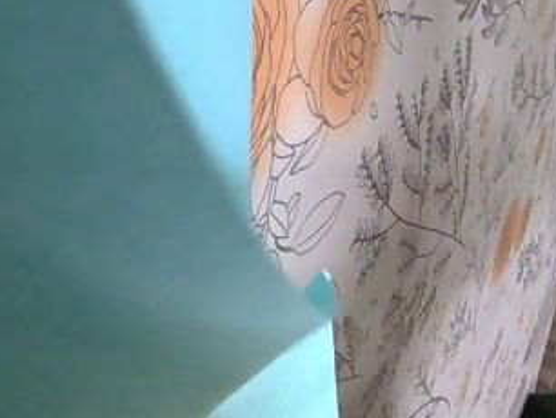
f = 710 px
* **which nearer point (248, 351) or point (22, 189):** point (22, 189)
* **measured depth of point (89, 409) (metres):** 0.074
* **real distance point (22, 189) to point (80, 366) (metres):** 0.021
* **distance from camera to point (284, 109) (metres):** 0.110
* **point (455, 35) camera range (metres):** 0.183
